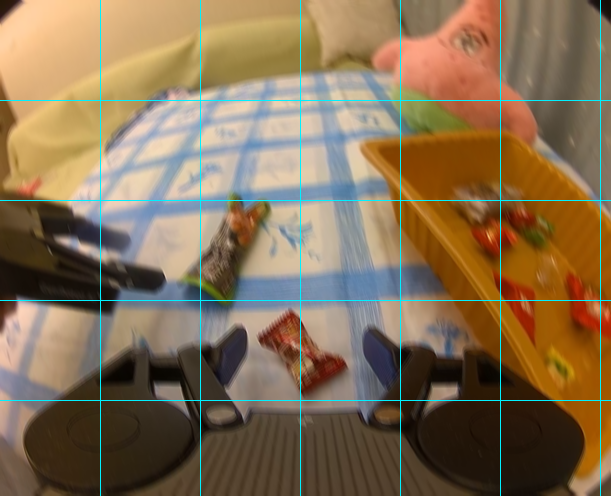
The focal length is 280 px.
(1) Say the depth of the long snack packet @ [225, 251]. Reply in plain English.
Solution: Its depth is about 0.224 meters.
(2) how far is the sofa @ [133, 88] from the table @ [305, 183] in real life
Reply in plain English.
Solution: Around 1.526 meters, point to point.
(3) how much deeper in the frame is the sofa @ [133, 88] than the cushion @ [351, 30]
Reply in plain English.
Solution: Looks like 0.209 meters.
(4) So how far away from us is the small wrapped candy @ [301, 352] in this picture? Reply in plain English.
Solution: Estimated at 0.168 meters.
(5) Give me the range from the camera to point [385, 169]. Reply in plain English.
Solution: Depth: 0.189 meters.
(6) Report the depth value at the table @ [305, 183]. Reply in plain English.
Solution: Roughly 0.299 meters from the viewpoint.
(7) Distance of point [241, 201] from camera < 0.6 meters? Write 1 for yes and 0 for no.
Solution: 1
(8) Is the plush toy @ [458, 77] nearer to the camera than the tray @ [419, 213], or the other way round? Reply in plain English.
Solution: The tray.
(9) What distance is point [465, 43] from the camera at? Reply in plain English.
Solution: 0.233 meters from the camera.
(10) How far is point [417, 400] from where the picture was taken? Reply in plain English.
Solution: That's 0.062 meters.
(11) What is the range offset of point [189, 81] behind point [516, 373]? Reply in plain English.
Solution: I'd say 1.080 meters.
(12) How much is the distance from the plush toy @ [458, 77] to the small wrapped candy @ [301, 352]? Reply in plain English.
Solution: About 0.332 meters apart.
